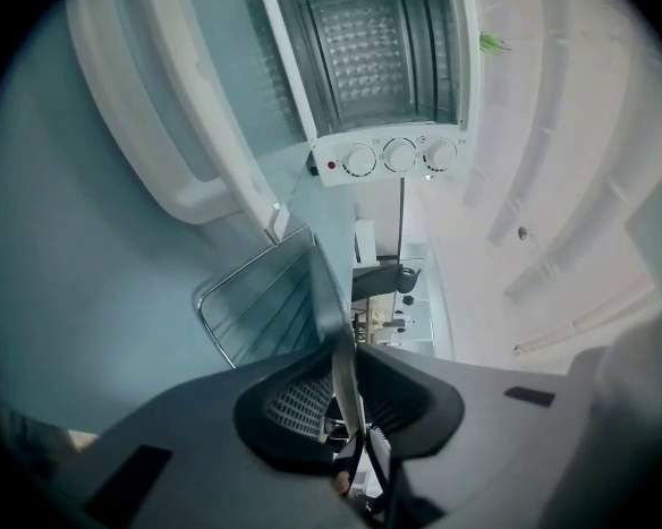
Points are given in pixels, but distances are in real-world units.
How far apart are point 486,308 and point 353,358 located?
3.915m

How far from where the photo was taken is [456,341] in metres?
2.538

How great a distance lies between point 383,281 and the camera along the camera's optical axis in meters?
1.207

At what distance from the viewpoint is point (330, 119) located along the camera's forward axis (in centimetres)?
23.8

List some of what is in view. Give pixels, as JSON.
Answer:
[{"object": "wire rack", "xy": [243, 305]}]

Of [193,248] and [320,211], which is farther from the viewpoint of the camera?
[320,211]

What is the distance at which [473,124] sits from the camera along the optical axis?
0.150 m

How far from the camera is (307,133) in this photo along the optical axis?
8.31 inches

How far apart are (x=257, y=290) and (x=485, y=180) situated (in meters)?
4.351

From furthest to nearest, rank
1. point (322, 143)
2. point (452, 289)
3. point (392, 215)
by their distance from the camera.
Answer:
point (452, 289) → point (392, 215) → point (322, 143)

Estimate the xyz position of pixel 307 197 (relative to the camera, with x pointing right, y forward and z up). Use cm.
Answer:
(-4.1, 28.6, 11.6)

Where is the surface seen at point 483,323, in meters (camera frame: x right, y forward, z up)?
(2.834, 2.456, -1.136)

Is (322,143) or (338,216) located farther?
(338,216)

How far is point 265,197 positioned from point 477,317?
3.864 meters

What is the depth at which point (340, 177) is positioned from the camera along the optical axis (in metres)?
0.261

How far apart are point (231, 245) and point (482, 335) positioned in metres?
3.870

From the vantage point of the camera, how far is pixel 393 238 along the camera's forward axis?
1033 millimetres

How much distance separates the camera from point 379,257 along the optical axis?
47.73 inches
